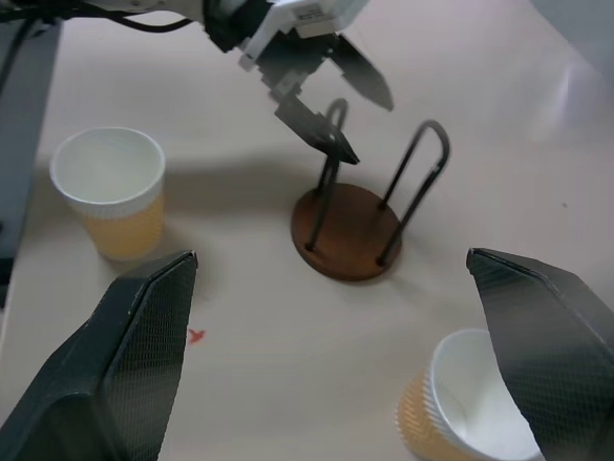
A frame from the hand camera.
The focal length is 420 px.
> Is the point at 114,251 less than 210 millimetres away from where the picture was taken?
No.
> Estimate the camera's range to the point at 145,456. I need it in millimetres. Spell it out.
Sixty-eight millimetres.
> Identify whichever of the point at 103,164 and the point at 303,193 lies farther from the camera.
The point at 303,193.
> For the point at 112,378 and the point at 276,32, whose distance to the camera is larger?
The point at 276,32.
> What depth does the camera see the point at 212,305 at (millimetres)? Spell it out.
Three hundred seventeen millimetres.
